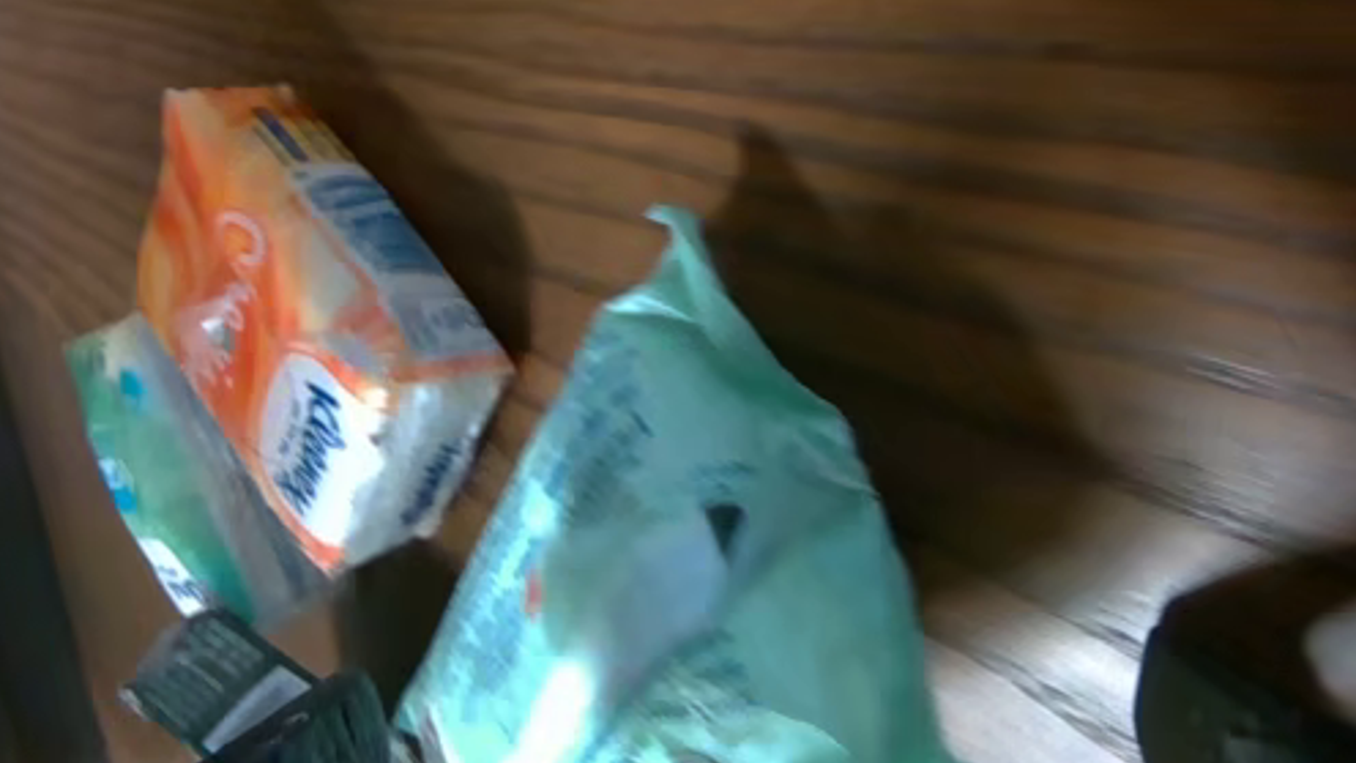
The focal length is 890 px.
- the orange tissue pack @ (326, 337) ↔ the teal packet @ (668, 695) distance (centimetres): 8
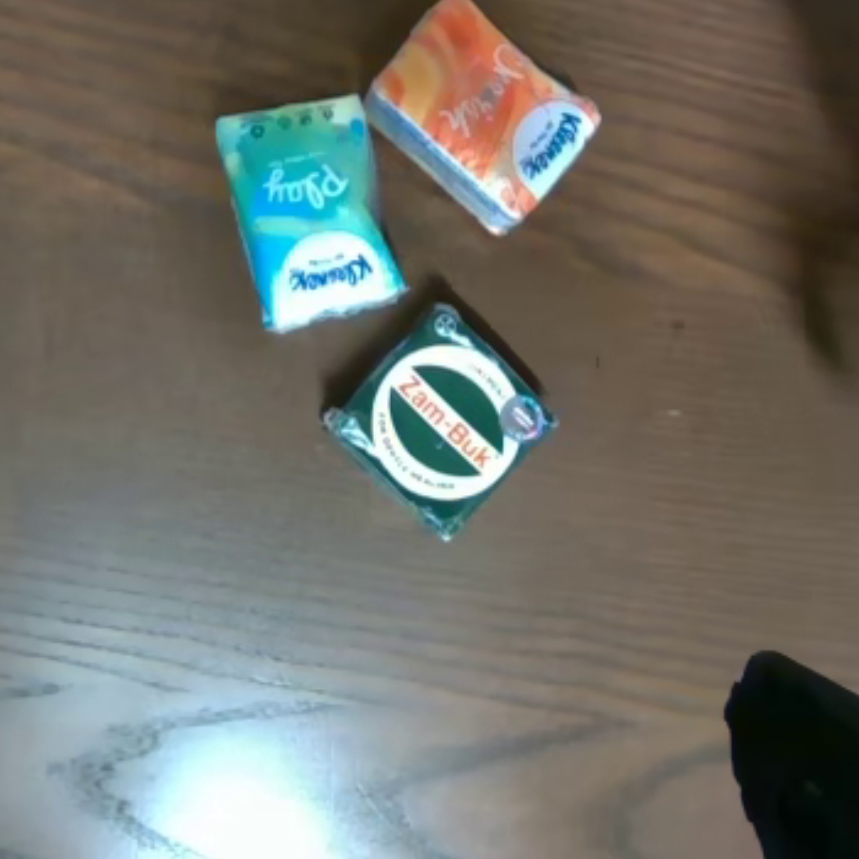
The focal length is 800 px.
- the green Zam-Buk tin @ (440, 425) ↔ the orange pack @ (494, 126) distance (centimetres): 11
